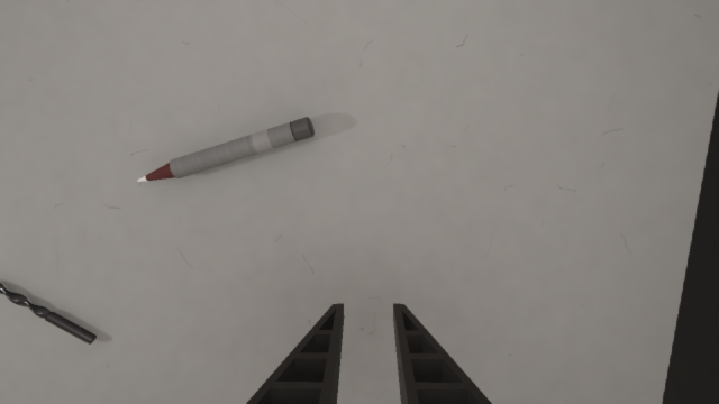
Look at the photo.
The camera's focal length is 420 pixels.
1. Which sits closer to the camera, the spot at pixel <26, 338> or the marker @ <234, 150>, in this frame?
the marker @ <234, 150>
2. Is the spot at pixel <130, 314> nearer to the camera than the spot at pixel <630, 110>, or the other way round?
the spot at pixel <630, 110>
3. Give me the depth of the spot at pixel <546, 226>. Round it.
~0.26 m
